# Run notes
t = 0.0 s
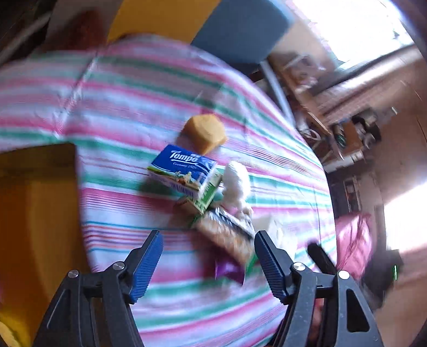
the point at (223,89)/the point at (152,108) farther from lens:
The point at (223,89)
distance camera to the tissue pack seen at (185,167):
19.4 cm
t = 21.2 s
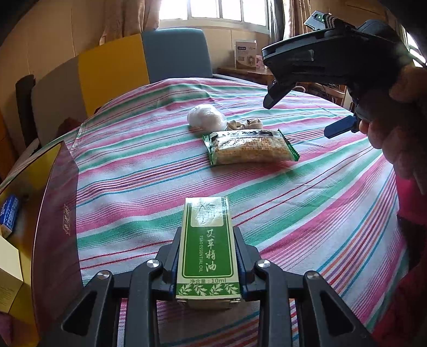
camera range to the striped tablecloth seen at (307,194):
15.0 cm
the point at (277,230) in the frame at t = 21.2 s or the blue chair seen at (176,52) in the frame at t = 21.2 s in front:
The point at (277,230) in the frame at t = 21.2 s
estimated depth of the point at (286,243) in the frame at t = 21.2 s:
11.1 cm
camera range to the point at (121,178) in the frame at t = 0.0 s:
18.4 cm
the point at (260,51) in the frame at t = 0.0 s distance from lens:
65.0 cm
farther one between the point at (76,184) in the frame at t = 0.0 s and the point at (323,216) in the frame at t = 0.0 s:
The point at (323,216) in the frame at t = 0.0 s
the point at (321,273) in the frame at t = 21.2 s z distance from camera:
8.7 cm
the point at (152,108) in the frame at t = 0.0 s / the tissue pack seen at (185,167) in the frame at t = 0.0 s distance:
12.8 cm
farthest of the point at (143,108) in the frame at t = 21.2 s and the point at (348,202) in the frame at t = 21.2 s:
The point at (143,108) in the frame at t = 21.2 s
